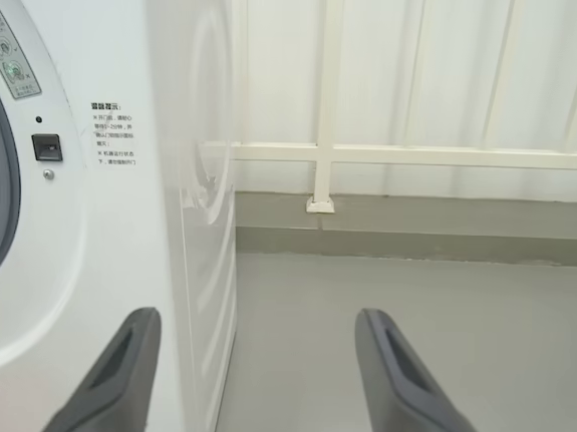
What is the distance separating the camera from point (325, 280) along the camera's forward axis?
1.173 meters

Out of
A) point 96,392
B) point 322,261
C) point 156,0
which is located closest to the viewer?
point 96,392

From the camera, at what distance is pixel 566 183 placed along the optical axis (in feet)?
4.931

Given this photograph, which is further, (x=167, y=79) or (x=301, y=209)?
(x=301, y=209)

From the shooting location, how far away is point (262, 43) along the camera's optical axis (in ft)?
4.450

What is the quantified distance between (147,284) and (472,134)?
120.1 centimetres

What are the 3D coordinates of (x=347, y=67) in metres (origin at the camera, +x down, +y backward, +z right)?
(-0.384, -1.369, 0.147)

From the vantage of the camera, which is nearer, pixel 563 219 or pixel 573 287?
pixel 573 287

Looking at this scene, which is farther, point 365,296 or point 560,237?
point 560,237

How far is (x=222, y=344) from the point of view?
29.00 inches

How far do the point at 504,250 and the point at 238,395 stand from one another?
2.661 feet

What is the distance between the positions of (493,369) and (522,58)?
2.725ft

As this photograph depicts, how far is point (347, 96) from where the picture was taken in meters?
1.389

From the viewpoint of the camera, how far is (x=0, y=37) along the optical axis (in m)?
0.362

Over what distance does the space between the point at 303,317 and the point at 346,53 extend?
0.724 metres

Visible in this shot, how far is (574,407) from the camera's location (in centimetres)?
80.3

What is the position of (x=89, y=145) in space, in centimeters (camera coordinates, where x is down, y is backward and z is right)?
(-5.4, -37.1, -15.2)

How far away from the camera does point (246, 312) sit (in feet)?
3.352

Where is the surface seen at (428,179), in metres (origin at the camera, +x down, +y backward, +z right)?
(-0.100, -1.494, 0.398)

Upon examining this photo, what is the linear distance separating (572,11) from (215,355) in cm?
121.2

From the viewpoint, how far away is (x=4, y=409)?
1.551ft

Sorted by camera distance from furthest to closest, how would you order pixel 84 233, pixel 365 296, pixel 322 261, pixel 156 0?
pixel 322 261
pixel 365 296
pixel 84 233
pixel 156 0

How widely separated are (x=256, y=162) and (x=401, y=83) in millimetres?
440
